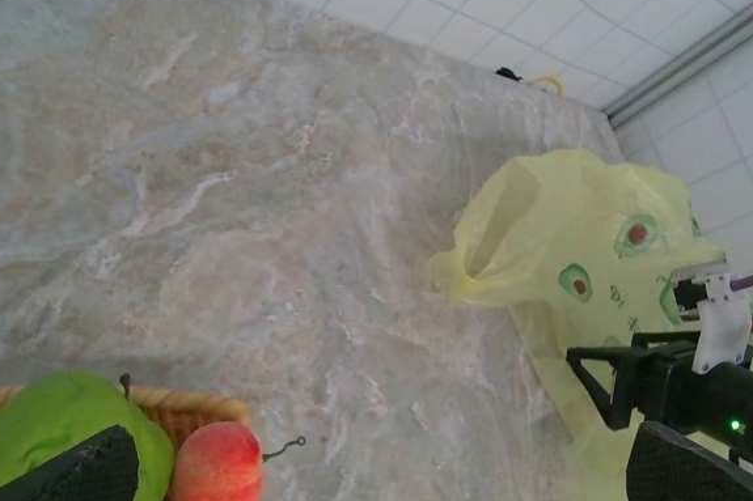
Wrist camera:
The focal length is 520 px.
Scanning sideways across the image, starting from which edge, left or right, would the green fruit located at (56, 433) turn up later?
right
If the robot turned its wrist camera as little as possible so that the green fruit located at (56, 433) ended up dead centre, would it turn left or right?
left
